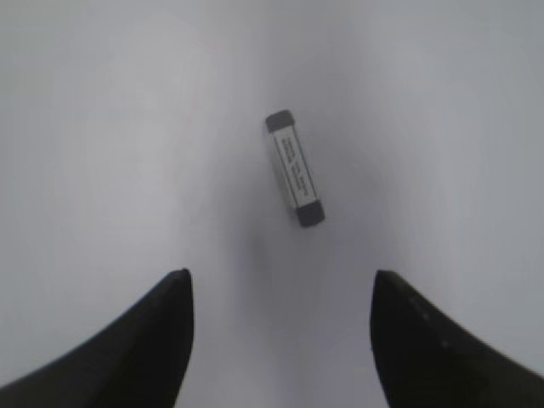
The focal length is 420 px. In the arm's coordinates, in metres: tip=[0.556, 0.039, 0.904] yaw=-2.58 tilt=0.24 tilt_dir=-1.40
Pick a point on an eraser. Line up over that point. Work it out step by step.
Eraser: pixel (303, 197)
Where the gripper would land: (257, 217)
Gap right in the image ≈ 0.025 m
Gap up in the image ≈ 0.014 m
Image right, in the arm's axes = (cos(yaw), sin(yaw)) = (cos(-2.58), sin(-2.58)) = (-0.846, -0.533)
Image up, in the arm's axes = (-sin(yaw), cos(yaw)) = (0.533, -0.846)
Move = gap right × image right + gap up × image up = 0.025 × (-0.846, -0.533) + 0.014 × (0.533, -0.846) = (-0.014, -0.025) m
Goal = tip + move = (0.556, 0.039) + (-0.014, -0.025) = (0.542, 0.014) m
Length of the move = √((-0.014)² + (-0.025)²) = 0.029 m
Lined up to begin with (within 0.02 m)? 0.029 ≥ 0.02, so no
